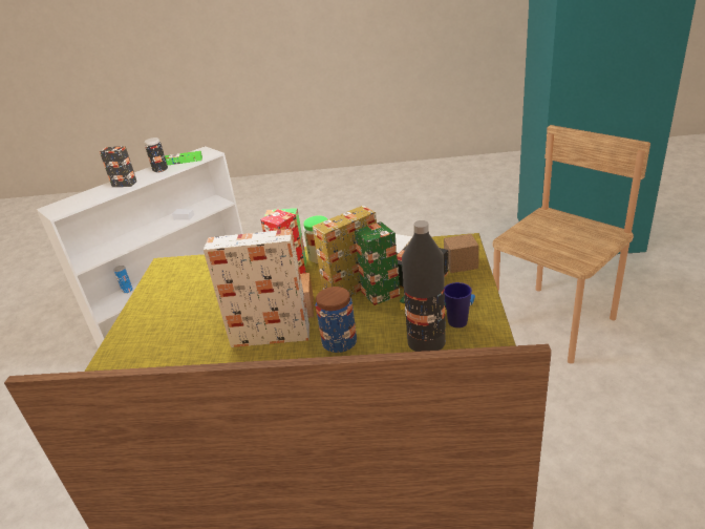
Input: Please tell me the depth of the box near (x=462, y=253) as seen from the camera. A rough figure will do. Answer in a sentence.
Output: The box near (x=462, y=253) is at a depth of 5 feet.
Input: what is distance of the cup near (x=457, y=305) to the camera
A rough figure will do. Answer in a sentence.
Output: Looking through the camera, the cup near (x=457, y=305) is about 4 feet away.
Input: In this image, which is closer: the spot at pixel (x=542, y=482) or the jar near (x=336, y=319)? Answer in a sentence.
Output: Looking at the spot at pixel (x=542, y=482) and the jar near (x=336, y=319), the camera sits closer to the jar near (x=336, y=319).
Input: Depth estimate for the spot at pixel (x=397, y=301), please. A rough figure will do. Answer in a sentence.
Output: The spot at pixel (x=397, y=301) is at a depth of 5 feet.
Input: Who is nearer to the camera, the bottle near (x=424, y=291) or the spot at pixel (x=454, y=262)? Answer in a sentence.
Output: From the camera's viewpoint, the closer of the bottle near (x=424, y=291) and the spot at pixel (x=454, y=262) is the bottle near (x=424, y=291).
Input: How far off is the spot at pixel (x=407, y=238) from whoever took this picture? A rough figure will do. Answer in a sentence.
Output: The z-distance from the camera to the spot at pixel (x=407, y=238) is 5 feet.
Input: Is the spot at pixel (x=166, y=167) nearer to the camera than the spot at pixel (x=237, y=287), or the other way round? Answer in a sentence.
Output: The spot at pixel (x=237, y=287) and the spot at pixel (x=166, y=167) differ in depth, and the closer of them is the spot at pixel (x=237, y=287).
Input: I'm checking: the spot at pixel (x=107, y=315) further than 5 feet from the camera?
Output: yep
